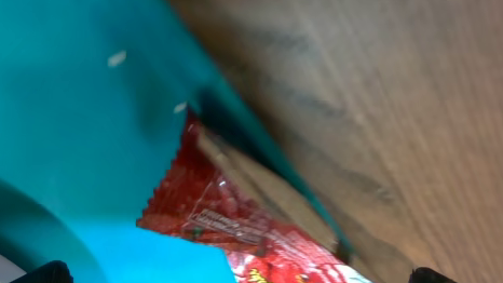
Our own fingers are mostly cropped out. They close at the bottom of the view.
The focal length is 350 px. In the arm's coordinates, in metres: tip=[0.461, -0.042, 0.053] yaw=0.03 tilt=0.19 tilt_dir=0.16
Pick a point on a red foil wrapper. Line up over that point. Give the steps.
Red foil wrapper: at (217, 216)
Going straight down, the gripper lands at: (222, 217)
Error right in the picture ≈ -0.001 m
Error up in the picture ≈ 0.000 m
Picture right, in the arm's axes = (cos(yaw), sin(yaw)) = (cos(0.03), sin(0.03)) = (1.000, 0.030)
Picture up, in the arm's axes = (-sin(yaw), cos(yaw)) = (-0.030, 1.000)
Move = error right × picture right + error up × picture up = -0.001 × (1.000, 0.030) + 0.000 × (-0.030, 1.000) = (-0.001, 0.000) m
Goal = tip + move = (0.461, -0.042) + (-0.001, 0.000) = (0.460, -0.042) m
Length of the move = √((-0.001)² + 0.000²) = 0.001 m
Lined up before moving (within 0.02 m)? 0.001 < 0.02, so yes
